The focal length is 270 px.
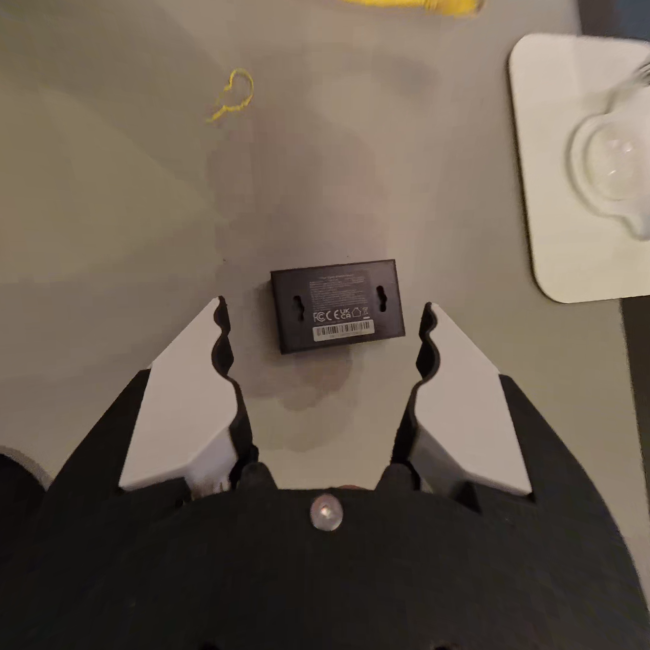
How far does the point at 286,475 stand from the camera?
18.9cm

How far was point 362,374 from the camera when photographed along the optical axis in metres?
0.200

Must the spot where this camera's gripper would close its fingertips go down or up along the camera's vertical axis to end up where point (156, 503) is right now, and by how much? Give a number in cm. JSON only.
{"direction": "down", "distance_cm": 5.0}

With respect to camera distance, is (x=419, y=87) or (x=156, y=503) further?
(x=419, y=87)

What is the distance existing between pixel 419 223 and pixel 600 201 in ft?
0.523

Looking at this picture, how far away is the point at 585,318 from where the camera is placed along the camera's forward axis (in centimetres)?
23.1

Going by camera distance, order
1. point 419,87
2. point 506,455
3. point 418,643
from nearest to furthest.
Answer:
point 418,643
point 506,455
point 419,87

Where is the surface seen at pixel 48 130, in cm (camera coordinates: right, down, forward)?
(-17.5, -12.3, 17.3)

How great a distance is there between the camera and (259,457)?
187mm

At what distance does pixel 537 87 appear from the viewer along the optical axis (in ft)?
0.746

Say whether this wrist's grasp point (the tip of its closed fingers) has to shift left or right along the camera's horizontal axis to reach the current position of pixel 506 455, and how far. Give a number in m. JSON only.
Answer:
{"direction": "right", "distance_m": 0.041}

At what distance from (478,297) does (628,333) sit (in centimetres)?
14.7

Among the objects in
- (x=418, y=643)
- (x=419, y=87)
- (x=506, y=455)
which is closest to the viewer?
(x=418, y=643)

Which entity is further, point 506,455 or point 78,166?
point 78,166

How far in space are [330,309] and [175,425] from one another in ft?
0.388

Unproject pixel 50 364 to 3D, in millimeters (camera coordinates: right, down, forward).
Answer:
(-170, 24, 169)

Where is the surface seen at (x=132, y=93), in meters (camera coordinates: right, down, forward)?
(-0.128, -0.154, 0.182)

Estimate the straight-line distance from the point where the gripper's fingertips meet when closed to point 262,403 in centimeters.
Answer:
8.9

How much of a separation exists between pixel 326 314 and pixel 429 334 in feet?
0.267

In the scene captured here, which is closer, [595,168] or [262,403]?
[262,403]

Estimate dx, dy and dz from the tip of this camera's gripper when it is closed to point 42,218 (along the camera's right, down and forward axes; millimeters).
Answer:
(-178, -52, 18)

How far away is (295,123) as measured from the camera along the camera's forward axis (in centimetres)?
19.9

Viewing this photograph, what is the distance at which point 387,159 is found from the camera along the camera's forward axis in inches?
8.23

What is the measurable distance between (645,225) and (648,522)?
0.254 meters

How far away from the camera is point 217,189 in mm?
189

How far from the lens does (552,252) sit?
22.4 cm

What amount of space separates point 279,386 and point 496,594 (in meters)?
0.160
